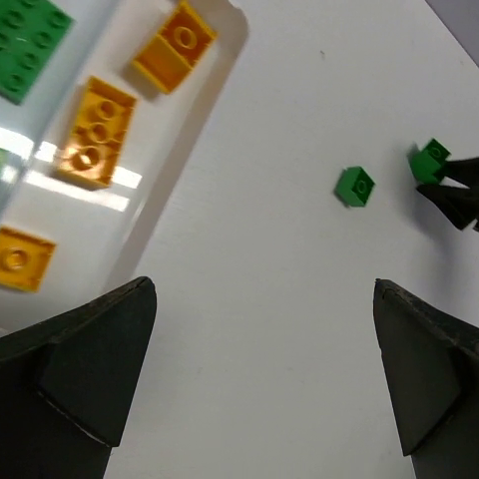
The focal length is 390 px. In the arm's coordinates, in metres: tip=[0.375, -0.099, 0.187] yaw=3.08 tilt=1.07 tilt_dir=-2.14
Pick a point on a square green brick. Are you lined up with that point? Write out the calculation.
Square green brick: at (354, 189)
Going straight down, the gripper lands at: (114, 264)
Offset right in the image ≈ 0.242 m
Offset up in the image ≈ 0.071 m
Image right, in the arm's axes = (cos(yaw), sin(yaw)) = (cos(3.08), sin(3.08)) = (-0.998, 0.062)
Image up, in the arm's axes = (-sin(yaw), cos(yaw)) = (-0.062, -0.998)
Move = offset right · image right + offset up · image up = 0.242 · (-0.998, 0.062) + 0.071 · (-0.062, -0.998) = (-0.246, -0.056) m
Goal = tip + move = (0.375, -0.099) + (-0.246, -0.056) = (0.129, -0.155) m
Distance to move = √((-0.246)² + (-0.056)²) = 0.252 m
Lined up (within 0.02 m)? 0.252 ≥ 0.02, so no
